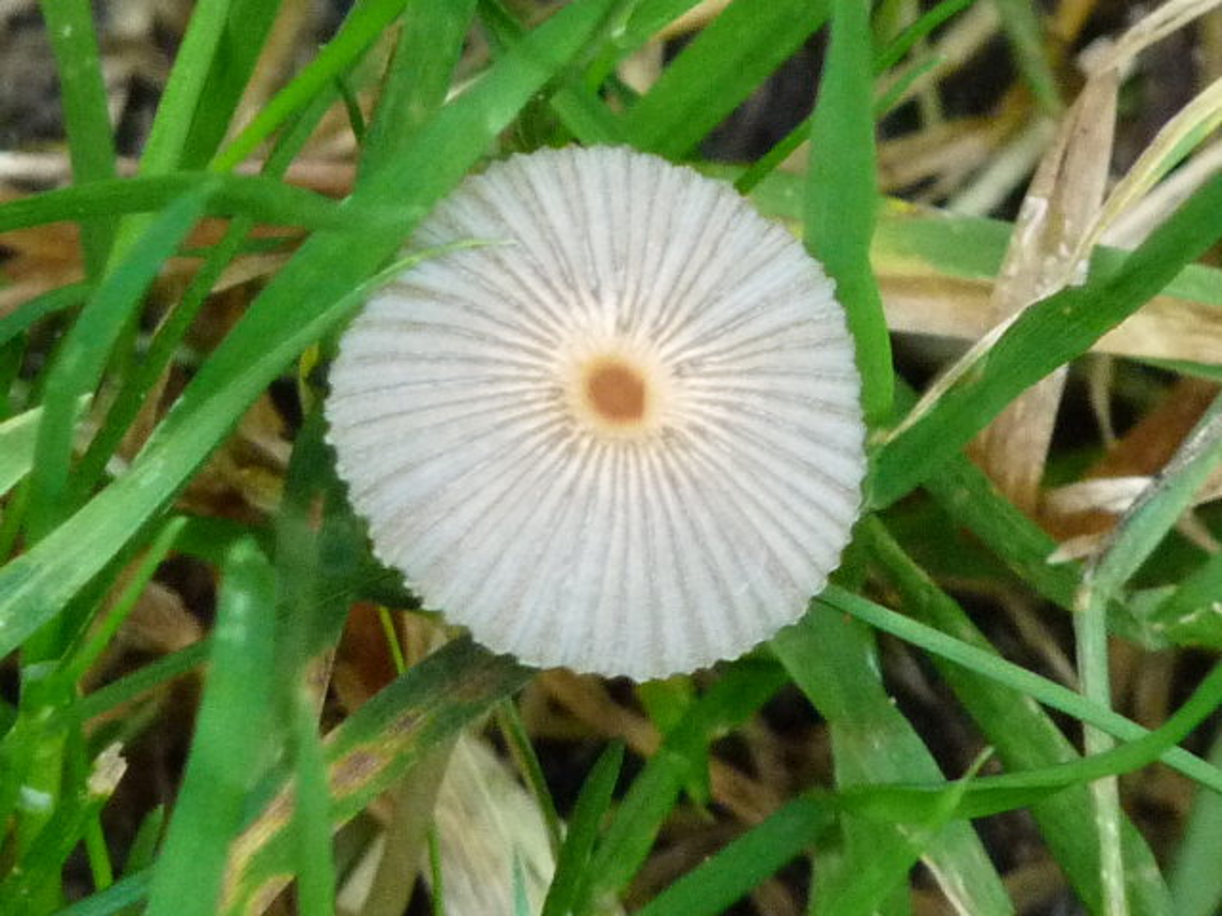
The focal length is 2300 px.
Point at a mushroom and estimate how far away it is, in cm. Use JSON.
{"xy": [606, 418], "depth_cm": 8.2}
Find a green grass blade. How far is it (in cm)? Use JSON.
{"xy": [186, 312], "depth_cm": 8.9}
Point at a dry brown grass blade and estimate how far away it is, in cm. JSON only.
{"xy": [1047, 273], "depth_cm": 9.8}
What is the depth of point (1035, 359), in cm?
8.9
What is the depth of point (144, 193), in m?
0.08
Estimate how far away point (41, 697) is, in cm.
8.1
